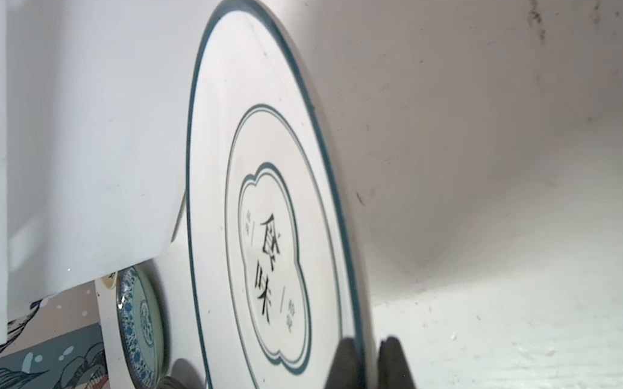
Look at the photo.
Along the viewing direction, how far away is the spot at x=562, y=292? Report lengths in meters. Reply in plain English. The spot at x=562, y=292 has a depth from the camera of 0.147 m.
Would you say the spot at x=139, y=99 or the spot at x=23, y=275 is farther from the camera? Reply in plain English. Comparing the spot at x=139, y=99 with the spot at x=23, y=275, the object at greater depth is the spot at x=23, y=275.
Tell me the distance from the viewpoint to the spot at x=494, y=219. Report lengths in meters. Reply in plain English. The image puts the spot at x=494, y=219 at a depth of 0.164 m.
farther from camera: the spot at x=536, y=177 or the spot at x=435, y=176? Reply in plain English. Of the spot at x=536, y=177 and the spot at x=435, y=176, the one farther from the camera is the spot at x=435, y=176.
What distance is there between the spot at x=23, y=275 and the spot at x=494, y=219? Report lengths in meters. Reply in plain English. A straight line from the spot at x=23, y=275 to the spot at x=494, y=219 would be 0.354 m long.
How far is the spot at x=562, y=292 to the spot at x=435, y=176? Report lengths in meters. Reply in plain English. Taking depth into account, the spot at x=562, y=292 and the spot at x=435, y=176 are 0.067 m apart.
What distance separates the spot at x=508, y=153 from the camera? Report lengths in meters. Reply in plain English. Seen from the camera, the spot at x=508, y=153 lies at a depth of 0.154 m.
